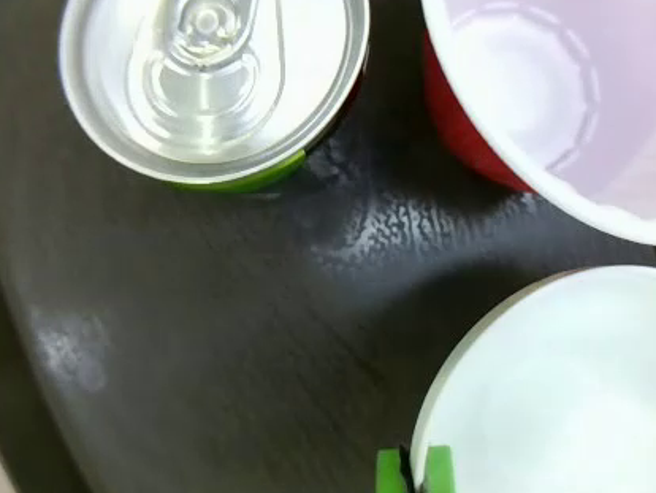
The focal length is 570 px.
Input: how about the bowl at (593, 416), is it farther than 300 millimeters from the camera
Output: no
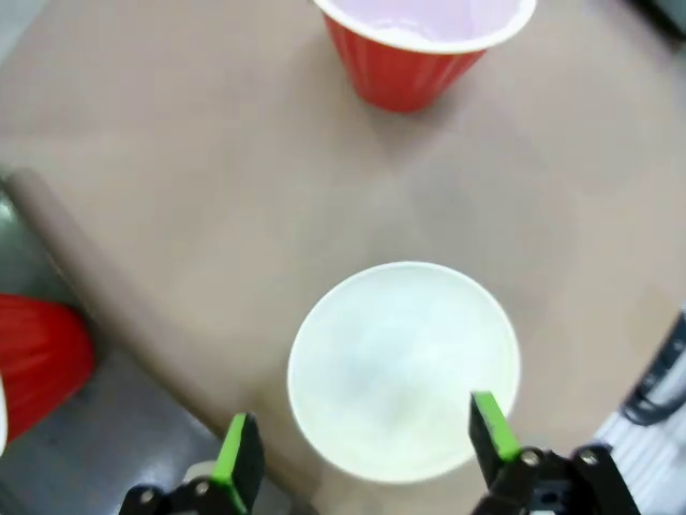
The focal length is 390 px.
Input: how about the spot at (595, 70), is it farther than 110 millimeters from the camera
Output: yes
